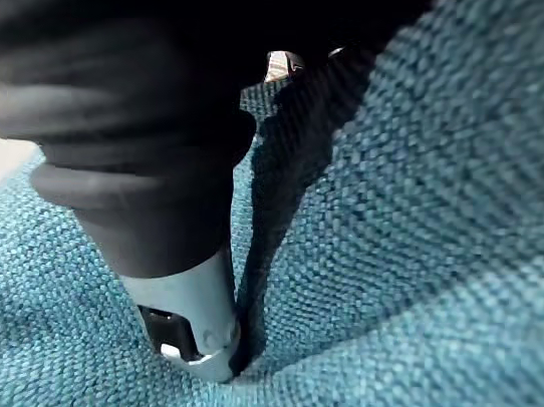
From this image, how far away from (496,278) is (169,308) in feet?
0.22

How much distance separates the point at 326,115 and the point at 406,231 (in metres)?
0.03

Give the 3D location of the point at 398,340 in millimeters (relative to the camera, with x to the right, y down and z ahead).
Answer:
(25, 28, 62)

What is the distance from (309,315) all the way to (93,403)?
0.07 meters

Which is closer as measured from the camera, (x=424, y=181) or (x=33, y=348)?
(x=424, y=181)

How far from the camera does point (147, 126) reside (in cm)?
4.6

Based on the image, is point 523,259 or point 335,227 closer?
point 523,259

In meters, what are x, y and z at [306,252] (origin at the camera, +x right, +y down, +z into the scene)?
(0.008, 0.012, 0.073)

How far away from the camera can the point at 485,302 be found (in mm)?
54

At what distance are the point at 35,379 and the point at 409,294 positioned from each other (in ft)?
0.32

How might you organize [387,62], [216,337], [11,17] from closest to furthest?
[11,17] → [387,62] → [216,337]

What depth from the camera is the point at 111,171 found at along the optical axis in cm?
6.1

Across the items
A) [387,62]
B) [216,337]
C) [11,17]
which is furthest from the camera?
[216,337]

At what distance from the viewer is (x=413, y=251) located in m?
0.06

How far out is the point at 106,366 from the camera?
8.3 cm

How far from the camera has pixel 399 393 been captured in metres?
0.06

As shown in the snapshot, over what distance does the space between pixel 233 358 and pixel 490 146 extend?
0.08 metres

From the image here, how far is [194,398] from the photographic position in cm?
8.8

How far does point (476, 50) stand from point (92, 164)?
2.74 inches

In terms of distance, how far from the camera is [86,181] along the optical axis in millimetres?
62

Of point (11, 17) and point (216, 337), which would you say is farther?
point (216, 337)

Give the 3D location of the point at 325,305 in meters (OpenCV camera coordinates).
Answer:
(0.013, 0.024, 0.073)

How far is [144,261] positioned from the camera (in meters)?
0.07
